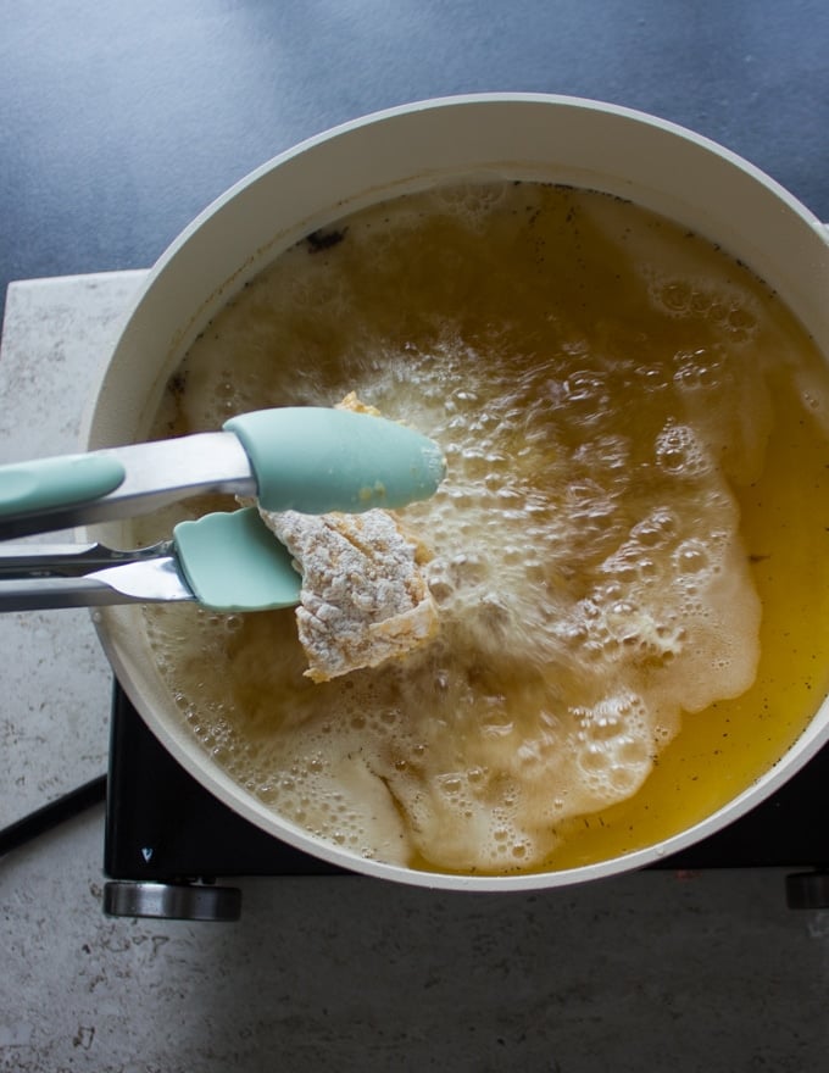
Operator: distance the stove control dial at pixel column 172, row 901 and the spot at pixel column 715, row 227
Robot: 12.3 inches
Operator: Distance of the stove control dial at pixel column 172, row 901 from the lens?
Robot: 22.1 inches
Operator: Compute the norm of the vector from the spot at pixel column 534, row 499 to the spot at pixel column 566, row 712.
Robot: 3.1 inches
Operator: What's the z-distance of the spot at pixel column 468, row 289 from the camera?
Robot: 23.7 inches
